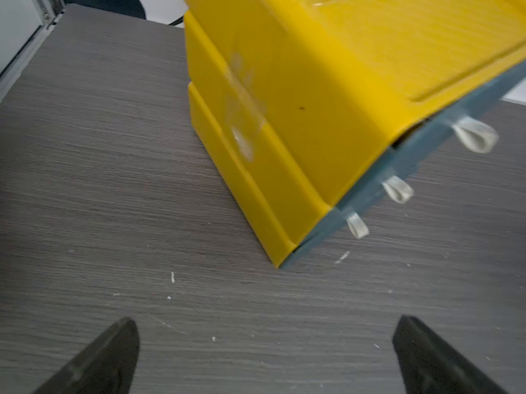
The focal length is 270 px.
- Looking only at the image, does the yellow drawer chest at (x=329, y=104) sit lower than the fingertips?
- No.
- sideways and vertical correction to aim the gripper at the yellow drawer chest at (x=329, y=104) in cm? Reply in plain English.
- The gripper is lined up with the yellow drawer chest at (x=329, y=104) once it moves 3.2 centimeters right and 6.0 centimeters up.
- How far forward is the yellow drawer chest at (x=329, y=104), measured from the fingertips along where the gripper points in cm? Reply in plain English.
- To be level with the yellow drawer chest at (x=329, y=104), the gripper must still advance 6.6 centimeters.
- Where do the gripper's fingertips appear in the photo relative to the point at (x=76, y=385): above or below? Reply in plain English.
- The gripper's fingertips appear above the point at (x=76, y=385) in the photo.
